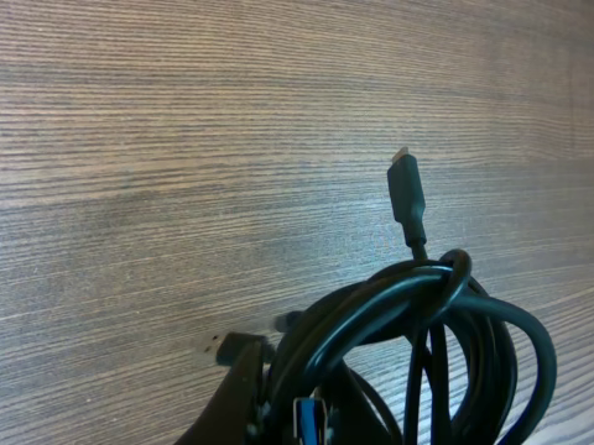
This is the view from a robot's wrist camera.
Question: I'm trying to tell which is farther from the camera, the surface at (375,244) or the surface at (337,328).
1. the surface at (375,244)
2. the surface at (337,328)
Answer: 1

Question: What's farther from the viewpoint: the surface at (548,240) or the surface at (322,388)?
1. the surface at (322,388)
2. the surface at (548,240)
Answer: 2

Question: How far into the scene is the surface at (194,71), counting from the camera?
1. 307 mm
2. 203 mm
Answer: 2

